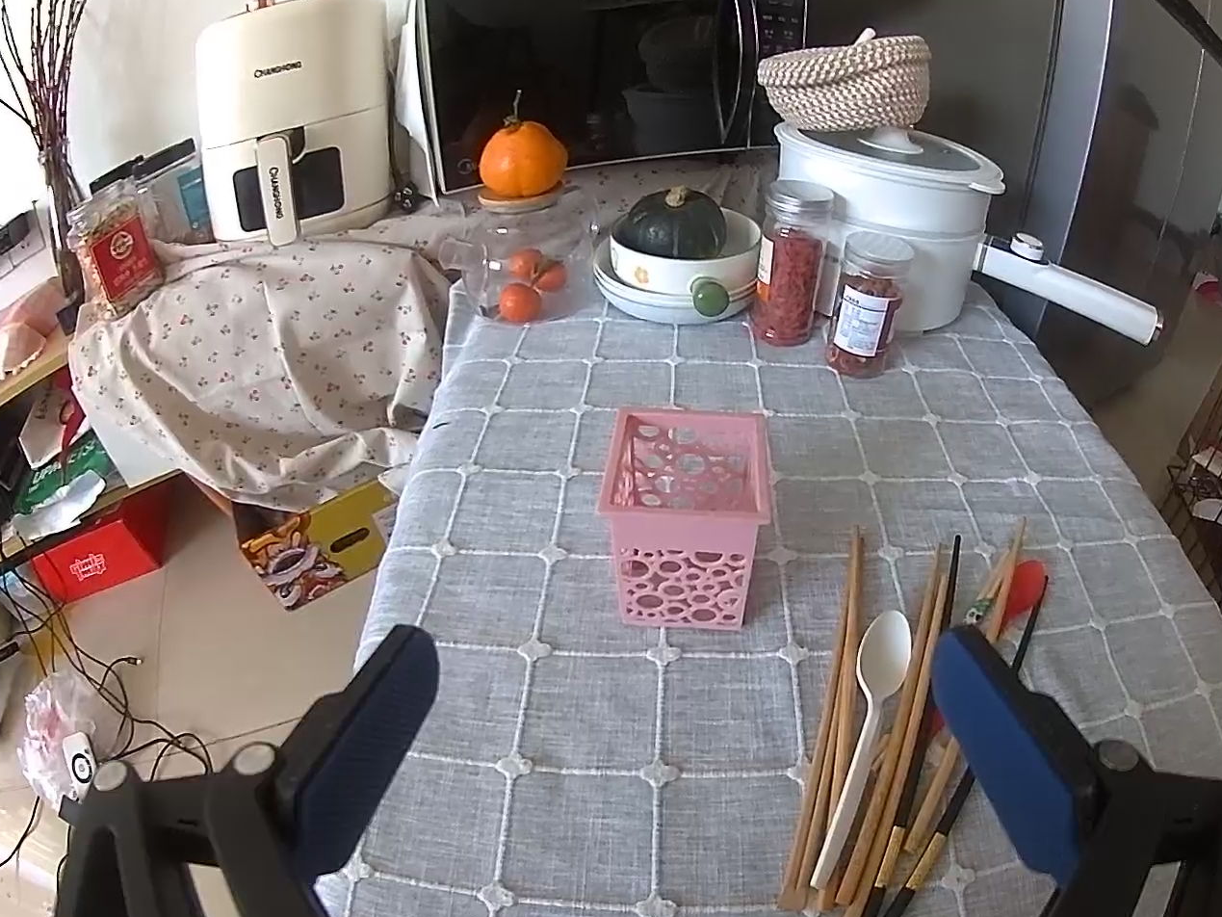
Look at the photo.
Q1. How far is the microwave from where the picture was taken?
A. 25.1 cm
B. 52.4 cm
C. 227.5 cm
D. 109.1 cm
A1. B

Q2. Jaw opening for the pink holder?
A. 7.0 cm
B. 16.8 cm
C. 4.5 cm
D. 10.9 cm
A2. A

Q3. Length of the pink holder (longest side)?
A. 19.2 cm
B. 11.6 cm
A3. B

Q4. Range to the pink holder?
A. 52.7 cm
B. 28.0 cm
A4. B

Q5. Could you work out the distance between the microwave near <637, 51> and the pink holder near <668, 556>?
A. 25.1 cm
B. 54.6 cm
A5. B

